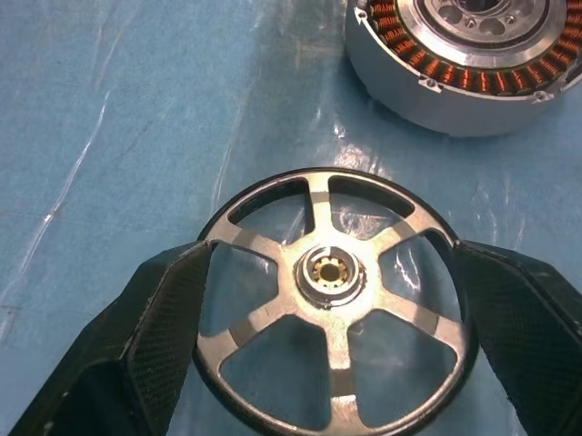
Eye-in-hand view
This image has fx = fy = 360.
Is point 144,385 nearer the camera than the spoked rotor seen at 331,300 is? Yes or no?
yes
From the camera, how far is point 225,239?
0.115 m
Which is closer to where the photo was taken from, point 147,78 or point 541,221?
point 541,221
